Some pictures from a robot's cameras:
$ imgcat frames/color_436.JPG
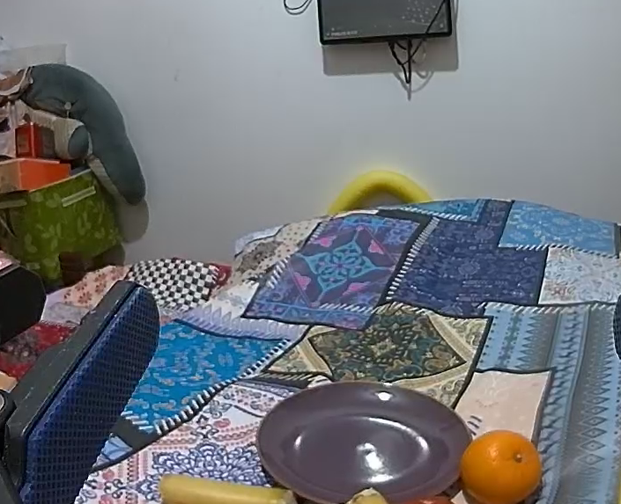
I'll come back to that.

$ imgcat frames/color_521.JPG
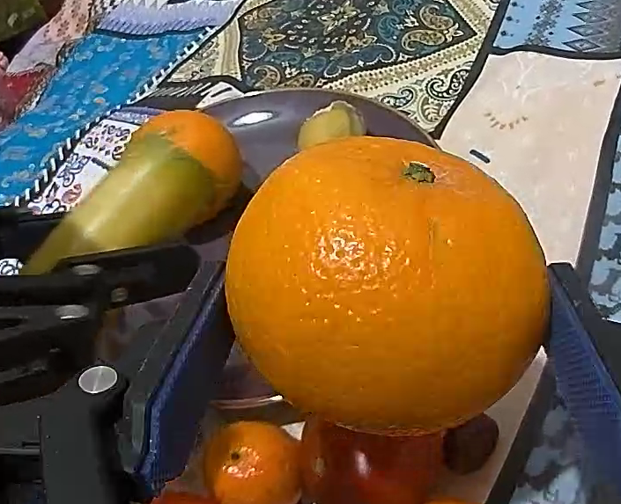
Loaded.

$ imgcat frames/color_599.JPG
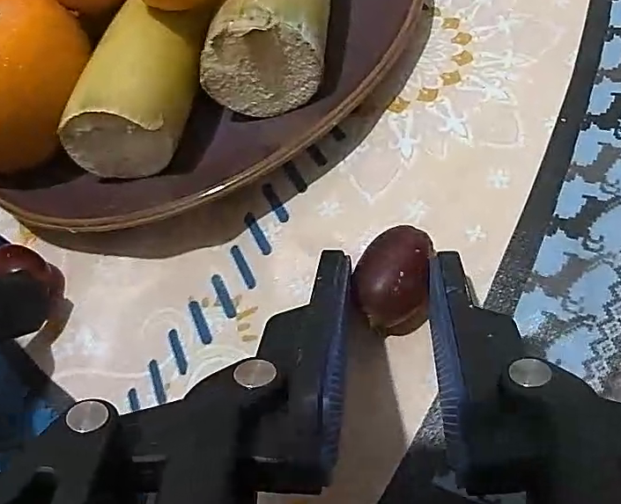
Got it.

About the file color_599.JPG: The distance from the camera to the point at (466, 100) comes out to 0.5 feet.
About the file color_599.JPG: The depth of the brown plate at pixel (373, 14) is 0.5 feet.
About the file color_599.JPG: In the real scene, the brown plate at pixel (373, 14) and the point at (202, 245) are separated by 0.3 feet, point to point.
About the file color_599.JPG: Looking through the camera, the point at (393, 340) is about 0.4 feet away.
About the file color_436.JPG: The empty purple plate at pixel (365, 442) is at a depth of 1.6 feet.
